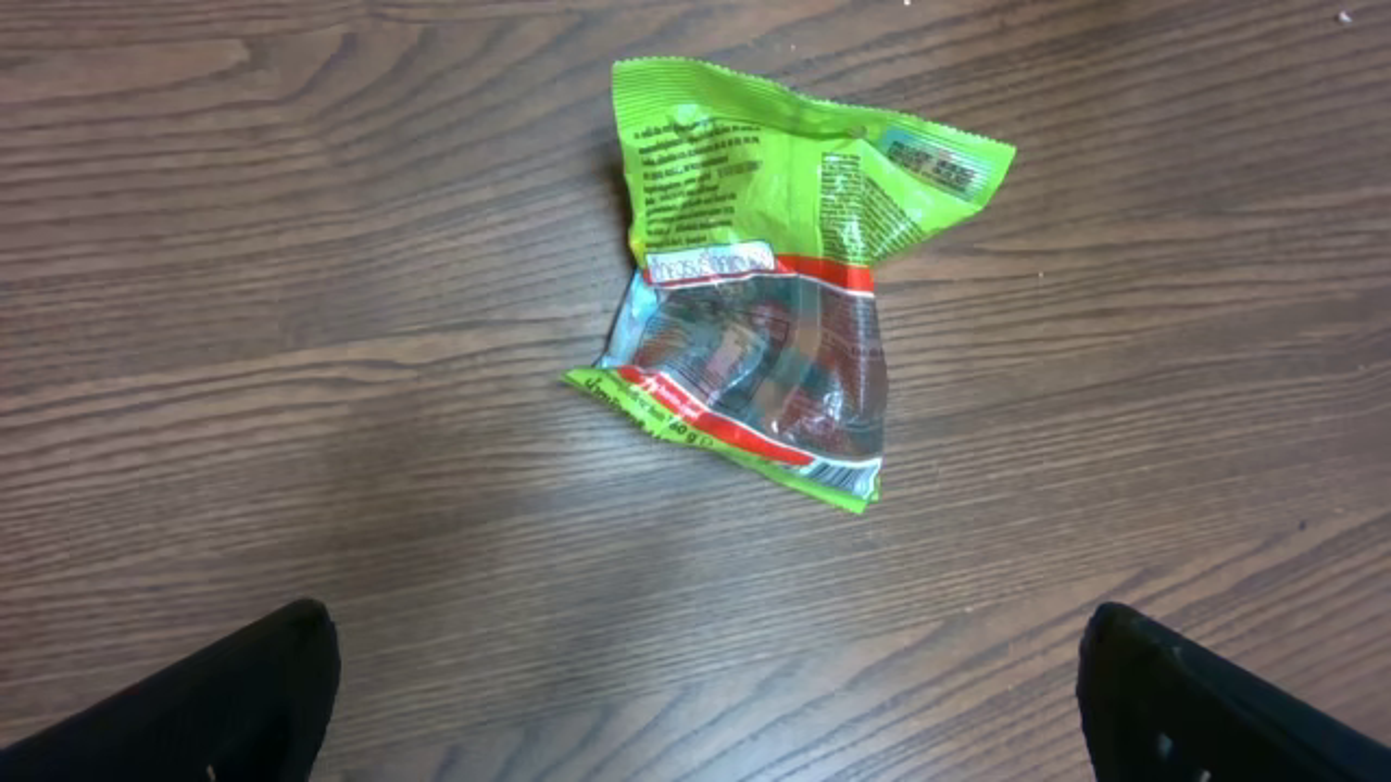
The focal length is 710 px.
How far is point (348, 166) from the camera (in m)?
0.27
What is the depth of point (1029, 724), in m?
0.32
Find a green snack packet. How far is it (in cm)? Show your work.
Location: (790, 185)
Edges: (686, 443), (817, 100)
Span in the image = sqrt((817 - 686)^2 + (443 - 100)^2) = 367 px
Physical span: about 12.9 cm
Distance from the camera = focal length * physical span / span in the image = 710 * 12.9 / 367 = 25.0 cm
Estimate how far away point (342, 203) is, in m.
0.27
